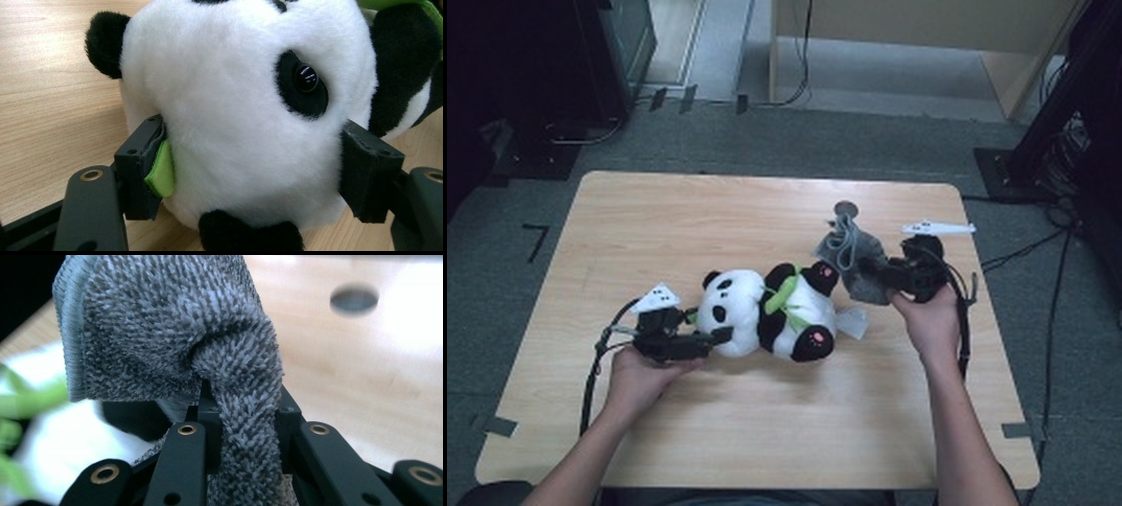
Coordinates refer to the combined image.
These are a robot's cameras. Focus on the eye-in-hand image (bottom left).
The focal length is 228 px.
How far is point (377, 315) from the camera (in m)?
0.25
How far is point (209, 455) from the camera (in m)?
0.08
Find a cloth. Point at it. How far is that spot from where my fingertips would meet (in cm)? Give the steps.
Where the fingertips would meet: at (239, 397), depth: about 11.2 cm
Cloth: at (172, 334), depth: about 7.7 cm
Ahead = object depth - fingertip depth = 7.7 - 11.2 = -3.5 cm
Right of the fingertips: about -2.5 cm
Down from the fingertips: about -2.4 cm
Total distance = sqrt(ahead^2 + right^2 + down^2) = sqrt((-3.5)^2 + (-2.5)^2 + (-2.4)^2) = 4.9 cm
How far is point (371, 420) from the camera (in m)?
0.19
